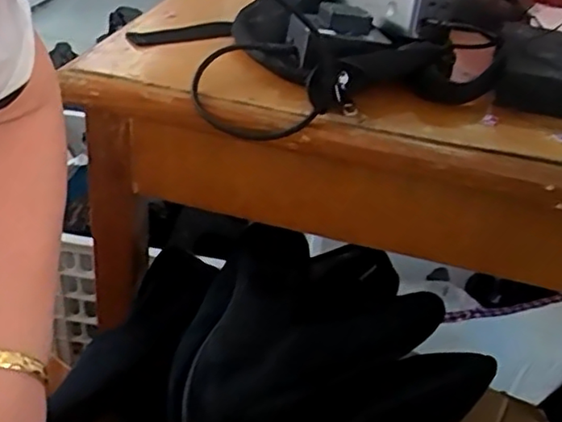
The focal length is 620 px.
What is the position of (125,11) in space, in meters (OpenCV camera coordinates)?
(-0.464, -0.593, 1.800)

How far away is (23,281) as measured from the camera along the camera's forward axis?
1.029ft

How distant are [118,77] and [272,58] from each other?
129mm

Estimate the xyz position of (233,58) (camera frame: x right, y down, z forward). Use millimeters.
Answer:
(-42, -133, 532)

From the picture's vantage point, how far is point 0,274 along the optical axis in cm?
30.5

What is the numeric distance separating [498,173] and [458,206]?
1.68 inches

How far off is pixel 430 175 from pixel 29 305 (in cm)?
29.3

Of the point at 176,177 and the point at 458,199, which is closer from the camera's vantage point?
the point at 458,199

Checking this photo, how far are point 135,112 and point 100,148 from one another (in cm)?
7.5

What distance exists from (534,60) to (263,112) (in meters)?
0.235

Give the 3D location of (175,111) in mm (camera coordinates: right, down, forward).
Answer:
(-83, -78, 481)

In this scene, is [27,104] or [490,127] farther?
[490,127]

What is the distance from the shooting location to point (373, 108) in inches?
19.12

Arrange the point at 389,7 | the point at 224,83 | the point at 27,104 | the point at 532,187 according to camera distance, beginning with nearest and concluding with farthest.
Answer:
the point at 27,104 → the point at 532,187 → the point at 224,83 → the point at 389,7

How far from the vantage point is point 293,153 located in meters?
0.480

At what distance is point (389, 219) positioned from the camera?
0.515m

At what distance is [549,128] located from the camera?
1.626 feet

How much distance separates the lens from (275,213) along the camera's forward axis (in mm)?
538

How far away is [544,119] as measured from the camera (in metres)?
0.504

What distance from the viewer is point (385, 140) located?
46.6cm

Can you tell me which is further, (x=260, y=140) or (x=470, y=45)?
(x=470, y=45)

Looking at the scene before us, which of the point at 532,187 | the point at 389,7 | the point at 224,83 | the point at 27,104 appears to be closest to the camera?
the point at 27,104

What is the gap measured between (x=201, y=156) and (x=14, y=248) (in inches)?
8.23
